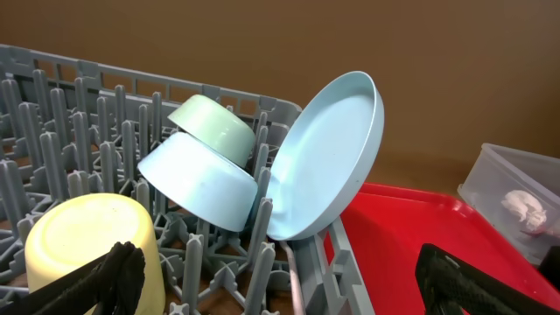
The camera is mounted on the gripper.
Operator: distance camera the cup at (83, 236)
Robot: It's 143 mm away.
Operator: Which way to the cup at (83, 236) from the tool tip, left or right?
Robot: That's left.
